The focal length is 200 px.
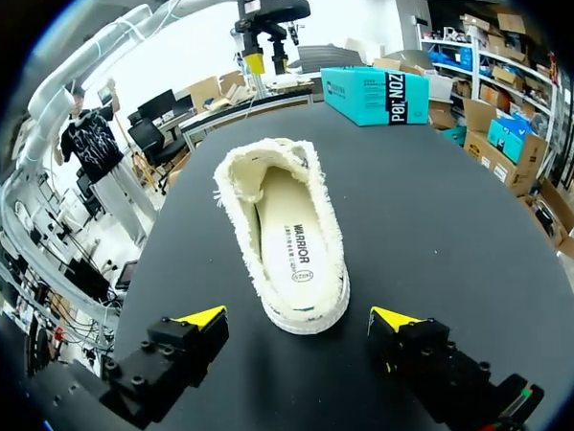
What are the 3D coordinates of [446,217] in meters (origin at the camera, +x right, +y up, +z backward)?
(0.203, 0.002, -0.200)

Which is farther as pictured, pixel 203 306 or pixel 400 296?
pixel 203 306

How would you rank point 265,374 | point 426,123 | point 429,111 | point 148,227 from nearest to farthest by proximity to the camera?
point 265,374 < point 426,123 < point 429,111 < point 148,227

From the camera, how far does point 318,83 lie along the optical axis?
1.600 metres

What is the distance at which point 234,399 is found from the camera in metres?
0.110

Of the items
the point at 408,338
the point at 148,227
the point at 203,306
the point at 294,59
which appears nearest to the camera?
the point at 408,338

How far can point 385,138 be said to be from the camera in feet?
1.255

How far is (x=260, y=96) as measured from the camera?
4.005 feet

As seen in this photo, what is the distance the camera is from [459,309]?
4.70 inches

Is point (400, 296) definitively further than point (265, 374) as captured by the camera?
Yes

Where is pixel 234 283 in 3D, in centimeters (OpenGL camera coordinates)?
(-5.6, -7.2, -19.9)

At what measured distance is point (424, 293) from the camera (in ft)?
0.474

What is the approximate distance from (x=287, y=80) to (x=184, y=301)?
1.567 metres

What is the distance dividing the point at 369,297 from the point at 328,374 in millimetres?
78

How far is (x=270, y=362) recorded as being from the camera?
0.439 feet

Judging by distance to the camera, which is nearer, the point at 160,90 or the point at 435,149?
the point at 435,149

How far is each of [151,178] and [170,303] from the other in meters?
2.902

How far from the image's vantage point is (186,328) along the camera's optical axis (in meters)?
0.068

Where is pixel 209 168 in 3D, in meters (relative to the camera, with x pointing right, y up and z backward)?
(-0.180, 0.112, -0.435)

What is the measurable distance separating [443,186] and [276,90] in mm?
1369

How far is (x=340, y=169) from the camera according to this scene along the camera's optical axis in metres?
0.316

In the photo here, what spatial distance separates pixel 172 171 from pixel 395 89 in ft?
6.453

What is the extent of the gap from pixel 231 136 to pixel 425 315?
0.637m
